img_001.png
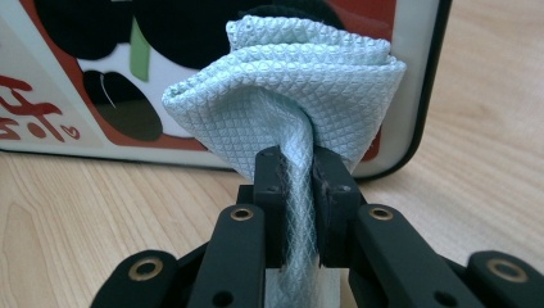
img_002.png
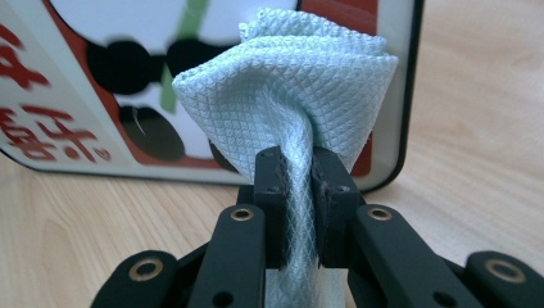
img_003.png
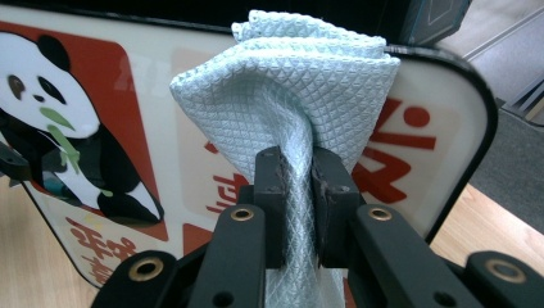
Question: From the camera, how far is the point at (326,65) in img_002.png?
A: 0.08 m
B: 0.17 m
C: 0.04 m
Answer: A: 0.08 m

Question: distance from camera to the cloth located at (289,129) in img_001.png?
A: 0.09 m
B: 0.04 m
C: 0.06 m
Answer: A: 0.09 m

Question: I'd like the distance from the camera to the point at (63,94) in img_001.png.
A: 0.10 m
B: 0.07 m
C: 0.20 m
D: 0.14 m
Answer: D: 0.14 m

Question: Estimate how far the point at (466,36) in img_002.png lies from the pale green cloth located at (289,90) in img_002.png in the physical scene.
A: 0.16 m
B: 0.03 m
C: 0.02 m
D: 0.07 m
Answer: A: 0.16 m

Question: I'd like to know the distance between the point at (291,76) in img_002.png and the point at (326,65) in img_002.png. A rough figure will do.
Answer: 0.01 m

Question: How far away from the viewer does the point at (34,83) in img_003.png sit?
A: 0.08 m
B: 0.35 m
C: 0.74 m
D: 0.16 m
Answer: D: 0.16 m

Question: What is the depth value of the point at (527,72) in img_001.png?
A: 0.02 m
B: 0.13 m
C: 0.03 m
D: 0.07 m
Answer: B: 0.13 m

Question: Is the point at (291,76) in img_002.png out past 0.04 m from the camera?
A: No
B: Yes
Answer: B: Yes

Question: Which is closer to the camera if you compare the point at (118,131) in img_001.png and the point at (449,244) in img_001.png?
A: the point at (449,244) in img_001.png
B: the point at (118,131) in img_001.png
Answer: A: the point at (449,244) in img_001.png

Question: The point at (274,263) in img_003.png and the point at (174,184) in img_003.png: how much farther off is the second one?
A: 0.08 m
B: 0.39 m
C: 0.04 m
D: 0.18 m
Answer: A: 0.08 m

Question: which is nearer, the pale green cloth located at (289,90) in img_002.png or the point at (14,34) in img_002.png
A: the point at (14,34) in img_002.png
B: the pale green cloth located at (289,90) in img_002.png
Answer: B: the pale green cloth located at (289,90) in img_002.png

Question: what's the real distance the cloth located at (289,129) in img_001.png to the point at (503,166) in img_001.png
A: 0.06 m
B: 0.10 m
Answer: B: 0.10 m

